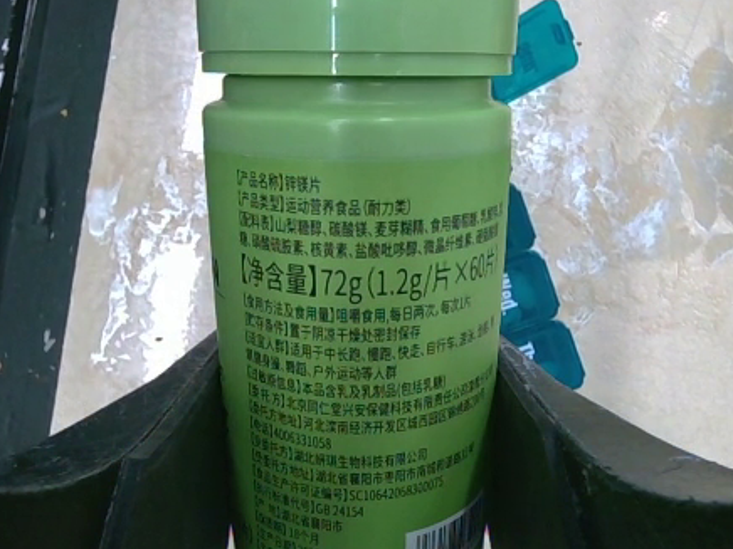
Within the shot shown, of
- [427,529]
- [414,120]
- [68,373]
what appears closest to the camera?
[414,120]

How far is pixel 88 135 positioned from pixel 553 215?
0.680ft

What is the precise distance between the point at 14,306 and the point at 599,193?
0.259 meters

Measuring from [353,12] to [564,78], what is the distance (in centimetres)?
23.3

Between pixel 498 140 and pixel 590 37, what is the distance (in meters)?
0.229

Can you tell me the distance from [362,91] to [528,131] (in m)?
0.217

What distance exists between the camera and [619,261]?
286mm

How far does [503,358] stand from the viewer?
12.2cm

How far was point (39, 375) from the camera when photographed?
0.283 m

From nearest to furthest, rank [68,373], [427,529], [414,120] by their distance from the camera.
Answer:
[414,120]
[427,529]
[68,373]

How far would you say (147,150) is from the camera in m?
0.278

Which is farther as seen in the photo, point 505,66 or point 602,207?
point 602,207

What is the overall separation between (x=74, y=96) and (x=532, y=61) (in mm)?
197

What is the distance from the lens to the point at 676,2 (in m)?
0.296

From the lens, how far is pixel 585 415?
0.314 ft

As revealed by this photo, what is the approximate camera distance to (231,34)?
0.289 feet

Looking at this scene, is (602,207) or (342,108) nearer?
(342,108)

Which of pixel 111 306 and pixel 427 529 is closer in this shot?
pixel 427 529

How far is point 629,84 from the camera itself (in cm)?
29.2

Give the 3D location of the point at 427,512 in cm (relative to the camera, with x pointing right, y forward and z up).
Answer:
(1.0, 10.6, -3.8)

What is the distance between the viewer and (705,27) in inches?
11.67

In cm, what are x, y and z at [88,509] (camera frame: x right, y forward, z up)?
(-2.6, 6.1, -2.2)

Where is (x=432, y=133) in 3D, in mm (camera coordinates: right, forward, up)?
(9, 87, 19)
